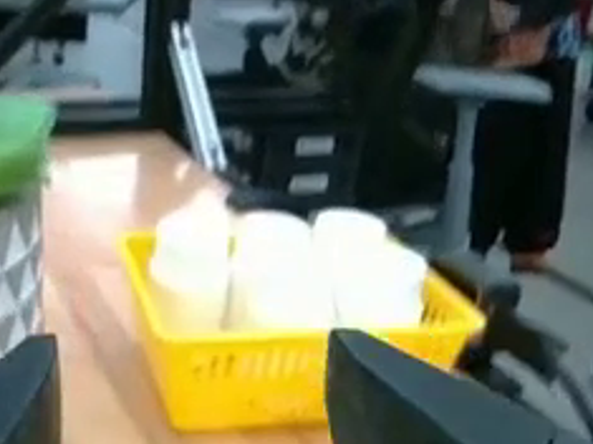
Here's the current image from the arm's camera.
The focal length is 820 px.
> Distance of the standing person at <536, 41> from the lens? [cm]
180.8 centimetres
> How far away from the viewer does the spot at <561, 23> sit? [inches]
71.9 inches
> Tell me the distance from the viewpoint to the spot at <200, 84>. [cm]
75.6 centimetres
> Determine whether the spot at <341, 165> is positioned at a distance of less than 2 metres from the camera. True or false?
true
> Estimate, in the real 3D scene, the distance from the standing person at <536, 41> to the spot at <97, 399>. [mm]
1599 millimetres
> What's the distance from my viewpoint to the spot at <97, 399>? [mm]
385 millimetres
